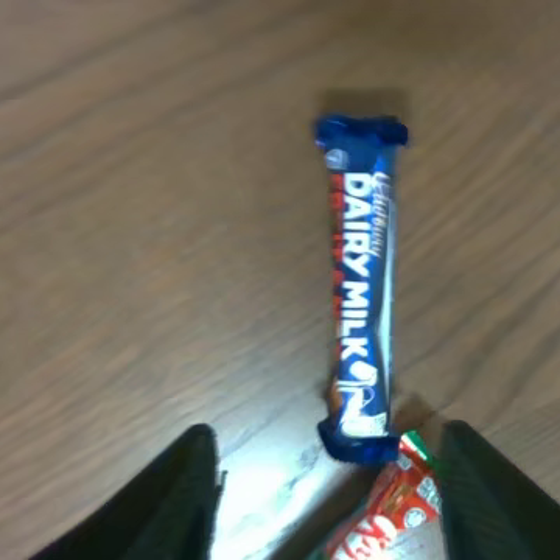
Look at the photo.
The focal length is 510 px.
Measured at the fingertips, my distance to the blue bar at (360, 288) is 11.8 cm.
